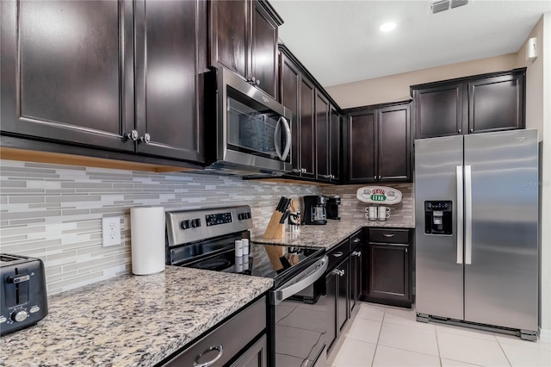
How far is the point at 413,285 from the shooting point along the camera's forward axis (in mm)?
3057

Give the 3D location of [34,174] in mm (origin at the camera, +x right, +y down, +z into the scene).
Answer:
(-821, -31, 960)

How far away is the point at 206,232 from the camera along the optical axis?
5.39ft

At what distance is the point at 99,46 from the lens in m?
0.83

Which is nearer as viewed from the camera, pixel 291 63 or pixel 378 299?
pixel 291 63

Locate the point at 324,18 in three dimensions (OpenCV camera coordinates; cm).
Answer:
(41, -137, 234)

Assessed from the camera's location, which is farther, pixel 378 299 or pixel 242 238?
pixel 378 299

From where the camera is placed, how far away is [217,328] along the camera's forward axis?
86 centimetres

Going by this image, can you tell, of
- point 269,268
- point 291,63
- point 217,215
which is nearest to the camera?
point 269,268

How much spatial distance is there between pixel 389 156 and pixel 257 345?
113 inches

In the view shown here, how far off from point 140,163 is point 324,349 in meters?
1.59

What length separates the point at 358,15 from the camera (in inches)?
91.0

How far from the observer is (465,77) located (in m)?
2.87

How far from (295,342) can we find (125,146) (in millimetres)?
1164

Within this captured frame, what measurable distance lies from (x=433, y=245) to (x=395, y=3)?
2139mm

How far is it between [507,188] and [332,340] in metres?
1.97

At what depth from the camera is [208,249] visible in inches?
64.9

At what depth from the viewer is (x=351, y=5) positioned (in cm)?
219

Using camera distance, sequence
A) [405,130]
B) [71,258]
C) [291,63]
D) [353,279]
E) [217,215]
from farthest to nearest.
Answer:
1. [405,130]
2. [353,279]
3. [291,63]
4. [217,215]
5. [71,258]

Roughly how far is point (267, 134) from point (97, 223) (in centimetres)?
94

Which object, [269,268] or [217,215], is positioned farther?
[217,215]

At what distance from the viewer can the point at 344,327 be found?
7.81 ft

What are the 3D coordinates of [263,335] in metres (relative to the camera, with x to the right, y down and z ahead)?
(-0.05, 0.62, 1.14)
